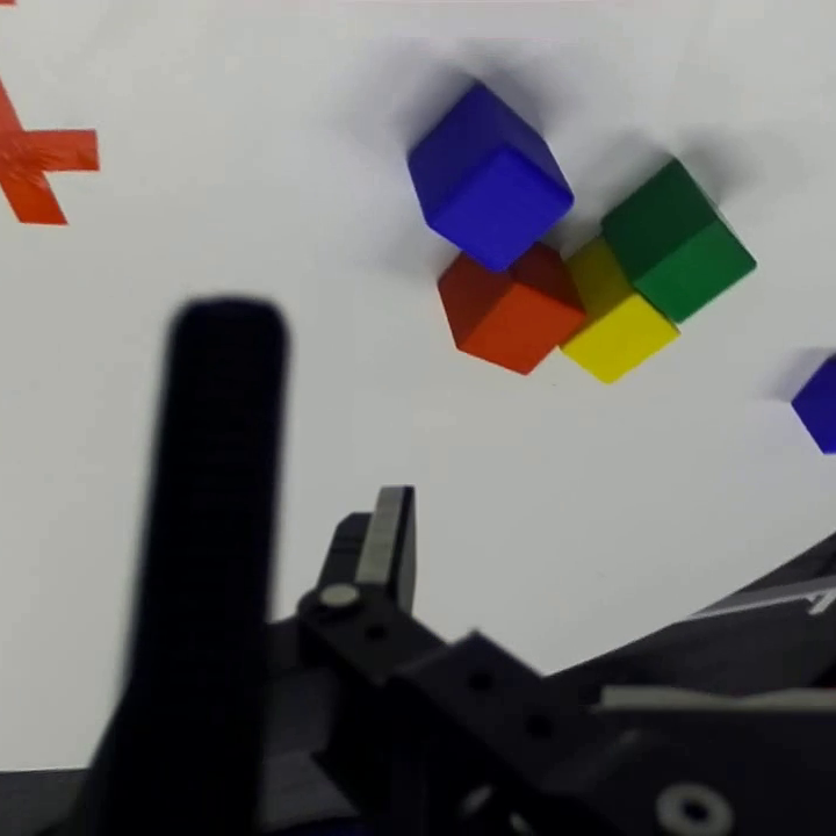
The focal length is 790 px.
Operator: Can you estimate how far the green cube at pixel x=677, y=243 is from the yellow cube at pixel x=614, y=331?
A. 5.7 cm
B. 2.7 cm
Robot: A
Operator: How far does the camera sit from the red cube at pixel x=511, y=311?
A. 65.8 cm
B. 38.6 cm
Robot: B
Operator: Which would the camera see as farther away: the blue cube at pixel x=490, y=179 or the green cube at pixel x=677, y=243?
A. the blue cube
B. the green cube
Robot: B
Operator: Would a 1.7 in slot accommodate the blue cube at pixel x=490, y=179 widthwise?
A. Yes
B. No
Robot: B
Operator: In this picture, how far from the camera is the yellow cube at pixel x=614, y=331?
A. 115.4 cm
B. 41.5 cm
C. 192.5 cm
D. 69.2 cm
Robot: B
